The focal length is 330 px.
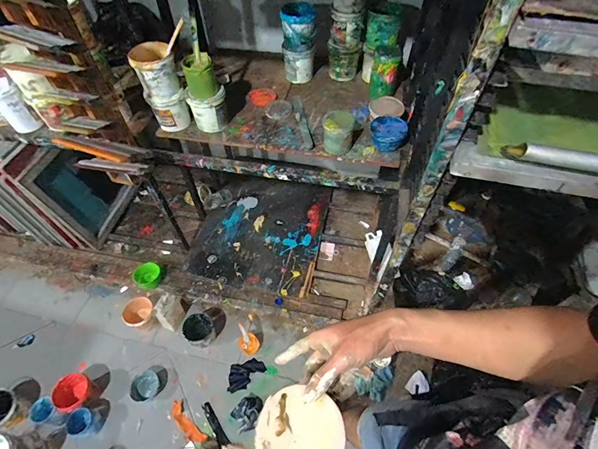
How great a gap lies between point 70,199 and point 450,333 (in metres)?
1.719

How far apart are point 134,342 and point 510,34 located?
64.79 inches

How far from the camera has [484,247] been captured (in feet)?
4.738

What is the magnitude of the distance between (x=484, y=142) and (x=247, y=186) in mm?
1371

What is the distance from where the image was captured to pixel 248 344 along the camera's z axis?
138.1 cm

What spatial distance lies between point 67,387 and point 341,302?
113.1 cm

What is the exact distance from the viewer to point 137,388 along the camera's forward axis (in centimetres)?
133.8

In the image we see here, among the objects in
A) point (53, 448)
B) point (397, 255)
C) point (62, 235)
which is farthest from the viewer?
point (62, 235)

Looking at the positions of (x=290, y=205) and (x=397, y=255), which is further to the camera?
(x=290, y=205)

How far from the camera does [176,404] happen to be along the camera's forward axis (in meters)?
1.311

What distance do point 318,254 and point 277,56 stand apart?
94.6cm

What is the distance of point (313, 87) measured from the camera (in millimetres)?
1291

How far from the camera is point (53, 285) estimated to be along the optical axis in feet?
5.414

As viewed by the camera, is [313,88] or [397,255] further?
[313,88]

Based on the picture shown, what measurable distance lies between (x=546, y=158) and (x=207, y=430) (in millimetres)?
1384

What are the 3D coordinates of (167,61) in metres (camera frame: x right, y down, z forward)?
(-0.388, -0.478, 0.967)

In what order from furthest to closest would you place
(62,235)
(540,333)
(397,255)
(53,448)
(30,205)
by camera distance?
(62,235)
(30,205)
(53,448)
(397,255)
(540,333)

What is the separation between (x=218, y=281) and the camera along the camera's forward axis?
4.986 feet

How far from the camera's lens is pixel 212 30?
56.09 inches

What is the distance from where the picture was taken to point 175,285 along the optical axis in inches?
59.64

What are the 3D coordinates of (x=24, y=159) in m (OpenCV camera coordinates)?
(-1.097, -0.258, 1.315)

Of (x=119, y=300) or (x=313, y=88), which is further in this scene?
(x=119, y=300)

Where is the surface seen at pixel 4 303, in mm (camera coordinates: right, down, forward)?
(-1406, 375, 1569)
